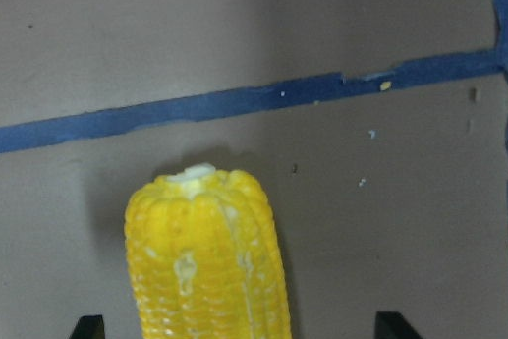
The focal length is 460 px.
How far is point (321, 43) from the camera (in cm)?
16.7
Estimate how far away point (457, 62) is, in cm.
16.8
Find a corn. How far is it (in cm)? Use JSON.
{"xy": [205, 269], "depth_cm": 13.5}
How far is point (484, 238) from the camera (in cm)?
18.1
